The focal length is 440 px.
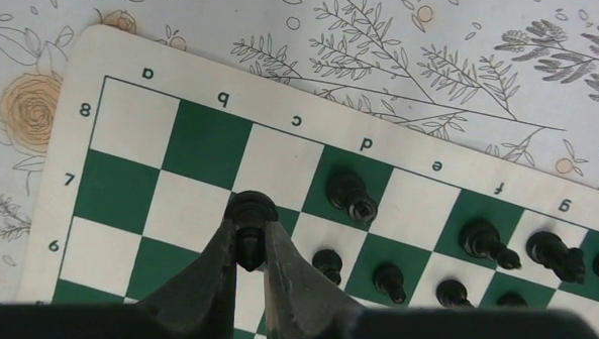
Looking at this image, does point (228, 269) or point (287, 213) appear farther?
point (287, 213)

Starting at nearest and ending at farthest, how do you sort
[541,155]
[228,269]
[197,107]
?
[228,269], [197,107], [541,155]

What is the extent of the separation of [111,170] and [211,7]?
9.3cm

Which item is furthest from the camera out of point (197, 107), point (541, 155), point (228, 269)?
point (541, 155)

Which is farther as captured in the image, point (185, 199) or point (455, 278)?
point (455, 278)

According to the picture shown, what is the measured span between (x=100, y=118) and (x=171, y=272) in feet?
0.286

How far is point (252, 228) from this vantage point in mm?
144

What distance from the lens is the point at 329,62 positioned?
21.2cm

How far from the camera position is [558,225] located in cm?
24.3

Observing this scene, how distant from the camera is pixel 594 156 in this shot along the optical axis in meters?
0.238

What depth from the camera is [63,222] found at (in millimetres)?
213

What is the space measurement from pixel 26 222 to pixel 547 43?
0.275 metres

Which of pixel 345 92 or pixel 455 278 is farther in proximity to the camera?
pixel 455 278

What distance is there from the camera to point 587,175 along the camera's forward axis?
240 mm

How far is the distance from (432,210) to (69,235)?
0.189m

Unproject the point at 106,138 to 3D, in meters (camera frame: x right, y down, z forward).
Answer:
(-0.095, -0.015, 0.206)

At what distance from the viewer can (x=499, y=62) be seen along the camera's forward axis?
0.727ft

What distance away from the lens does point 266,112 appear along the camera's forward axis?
212 millimetres

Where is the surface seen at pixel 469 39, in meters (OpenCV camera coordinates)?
(0.080, -0.062, 0.218)

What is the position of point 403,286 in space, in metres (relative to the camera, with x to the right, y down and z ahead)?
(0.055, 0.062, 0.239)

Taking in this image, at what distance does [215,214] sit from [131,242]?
4.7cm

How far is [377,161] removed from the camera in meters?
0.224
